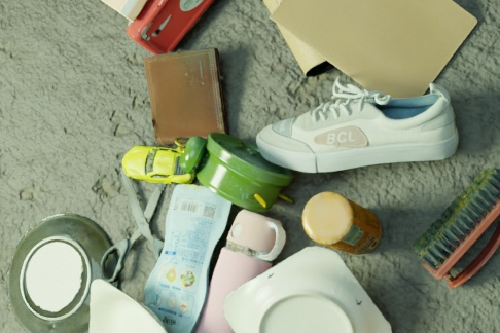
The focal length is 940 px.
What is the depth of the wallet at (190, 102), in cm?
124.2
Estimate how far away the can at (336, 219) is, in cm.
108.1
